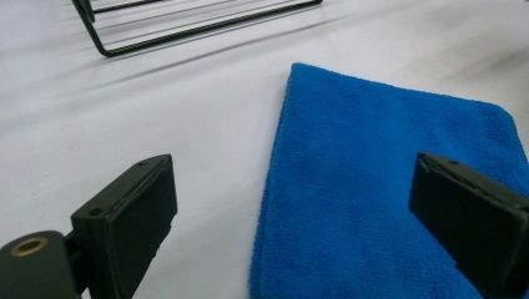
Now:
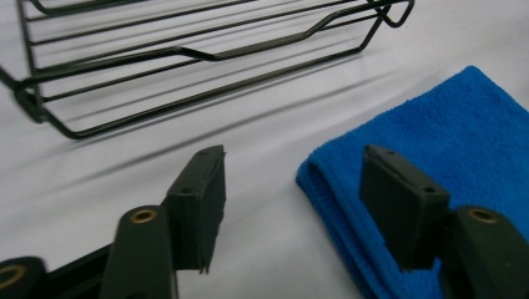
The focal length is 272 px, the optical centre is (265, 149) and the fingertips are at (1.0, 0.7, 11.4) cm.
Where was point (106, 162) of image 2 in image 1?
[131, 71]
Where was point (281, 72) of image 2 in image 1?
[260, 15]
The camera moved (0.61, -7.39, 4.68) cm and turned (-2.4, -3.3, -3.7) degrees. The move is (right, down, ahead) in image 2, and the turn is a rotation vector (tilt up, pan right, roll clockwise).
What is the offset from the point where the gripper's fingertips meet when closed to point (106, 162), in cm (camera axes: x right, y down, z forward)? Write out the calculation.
Match in image 1: (131, 71)
Lens distortion: small
Corrected for the turn = (131, 71) rotated by (2.4, 3.3, 3.7) degrees = (154, 53)
Disparity in y = 53 - 162 = -109 px
Pixels from centre = 53 - 149 = -96 px
Depth = (focal length * move down - pixels from centre * move ahead) / disparity = (272 * (-7.39) - (-96) * 4.68) / (-109) = (-2010.08 - (-449.28)) / (-109) = -1560.8 / (-109) = 14.3 cm
Right of the camera = (x - centre x) * depth / focal length = (106 - 265) * 14.3 / 272 = -8.4 cm
Down from the camera = (y - centre y) * depth / focal length = (162 - 149) * 14.3 / 272 = 0.7 cm
From the fingertips = (right, down, depth) - fingertips = (-8.4, 0.7, 14.3) - (1.0, 0.7, 11.4) = (-9.4, 0.0, 2.9) cm
Is that point where the fingertips would close? no
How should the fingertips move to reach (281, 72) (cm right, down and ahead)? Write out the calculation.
Match in image 1: (260, 15)
Lens distortion: small
Corrected for the turn = (260, 15) rotated by (2.4, 3.3, 3.7) degrees = (285, 1)
Disparity in y = 1 - 72 = -71 px
Pixels from centre = 1 - 149 = -148 px
Depth = (focal length * move down - pixels from centre * move ahead) / disparity = (272 * (-7.39) - (-148) * 4.68) / (-71) = (-2010.08 - (-692.64)) / (-71) = -1317.44 / (-71) = 18.6 cm
Right of the camera = (x - centre x) * depth / focal length = (281 - 265) * 18.6 / 272 = 1.1 cm
Down from the camera = (y - centre y) * depth / focal length = (72 - 149) * 18.6 / 272 = -5.3 cm
From the fingertips = (right, down, depth) - fingertips = (1.1, -5.3, 18.6) - (1.0, 0.7, 11.4) = (0.1, -6.0, 7.2) cm
Is that point where the fingertips would close? no
